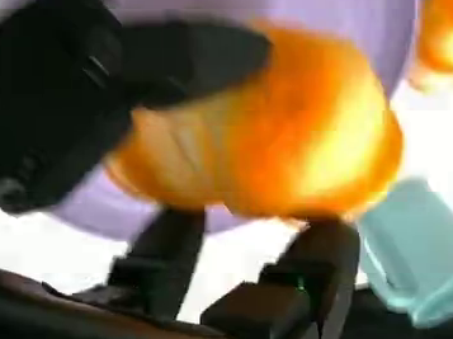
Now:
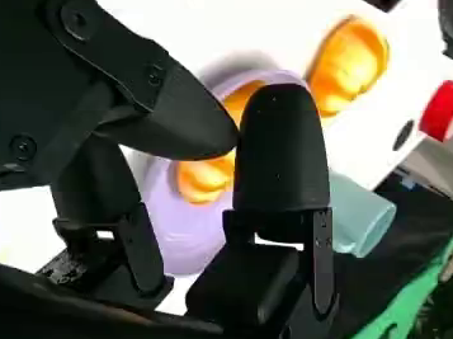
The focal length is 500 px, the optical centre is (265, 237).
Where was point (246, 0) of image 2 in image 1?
out of view
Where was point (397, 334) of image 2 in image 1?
out of view
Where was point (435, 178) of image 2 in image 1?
out of view
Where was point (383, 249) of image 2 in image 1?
out of view
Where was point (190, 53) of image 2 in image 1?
out of view
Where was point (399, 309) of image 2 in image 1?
out of view
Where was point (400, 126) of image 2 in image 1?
out of view
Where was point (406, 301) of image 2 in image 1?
out of view
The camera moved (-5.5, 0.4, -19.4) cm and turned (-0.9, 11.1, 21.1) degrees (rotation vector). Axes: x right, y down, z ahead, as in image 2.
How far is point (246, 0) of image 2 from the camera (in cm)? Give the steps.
In image 1: out of view, so can't triangulate
Estimated depth: about 33.5 cm
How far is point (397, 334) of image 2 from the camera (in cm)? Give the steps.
In image 1: out of view, so can't triangulate
Estimated depth: about 129.9 cm
